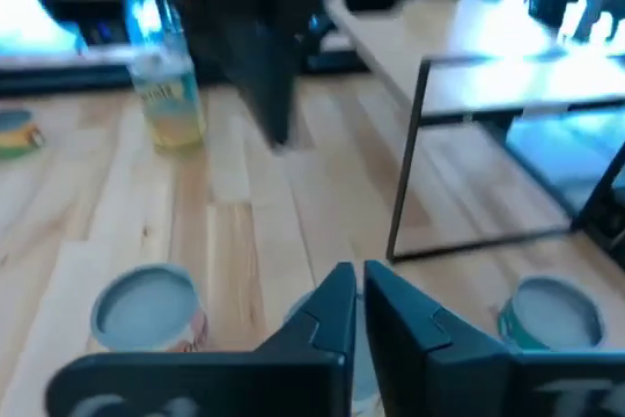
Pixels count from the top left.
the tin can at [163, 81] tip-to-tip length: 4 in
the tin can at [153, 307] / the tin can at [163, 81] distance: 10 in
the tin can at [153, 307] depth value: 9 in
